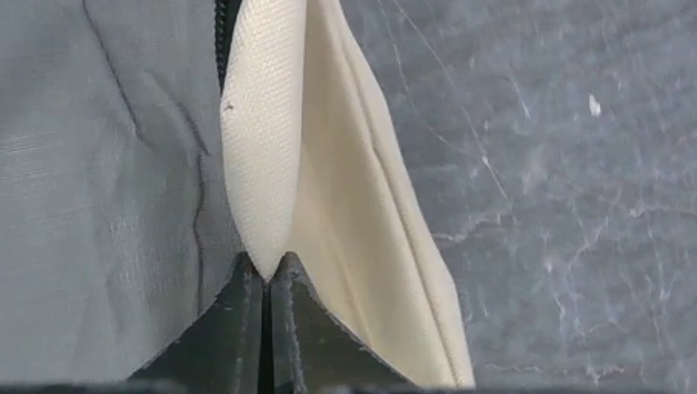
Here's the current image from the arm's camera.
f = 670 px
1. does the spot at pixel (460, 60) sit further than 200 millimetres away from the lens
yes
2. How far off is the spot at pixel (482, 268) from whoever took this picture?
315 millimetres
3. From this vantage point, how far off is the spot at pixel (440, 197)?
310 millimetres
